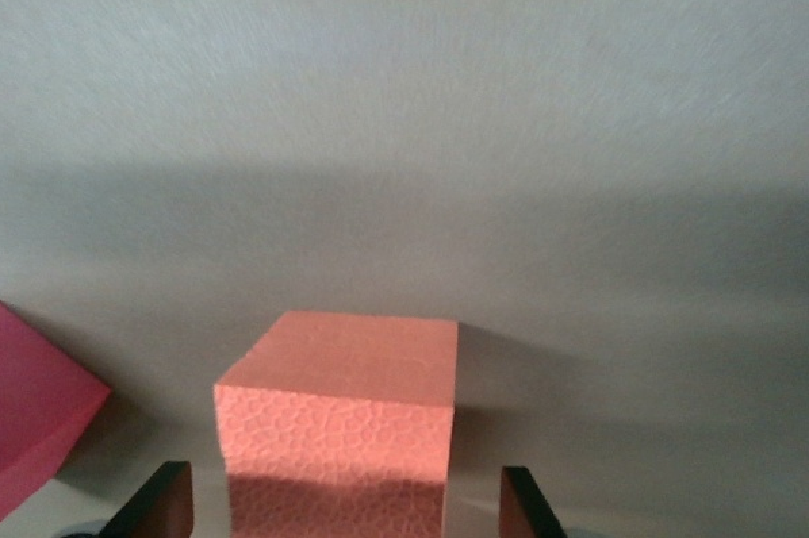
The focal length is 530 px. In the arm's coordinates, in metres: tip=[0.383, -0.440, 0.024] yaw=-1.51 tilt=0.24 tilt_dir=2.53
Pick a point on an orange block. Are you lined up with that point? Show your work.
Orange block: pixel (338, 458)
Going straight down, the gripper lands at: (347, 493)
Gap right in the picture ≈ 0.006 m
Gap up in the picture ≈ 0.031 m
Picture right, in the arm's axes = (cos(yaw), sin(yaw)) = (cos(-1.51), sin(-1.51)) = (0.061, -0.998)
Picture up, in the arm's axes = (-sin(yaw), cos(yaw)) = (0.998, 0.061)
Move = gap right · picture right + gap up · picture up = 0.006 · (0.061, -0.998) + 0.031 · (0.998, 0.061) = (0.031, -0.004) m
Goal = tip + move = (0.383, -0.440) + (0.031, -0.004) = (0.414, -0.444) m
Distance to move = √(0.031² + (-0.004)²) = 0.031 m
Lined up (within 0.02 m)? 0.031 ≥ 0.02, so no
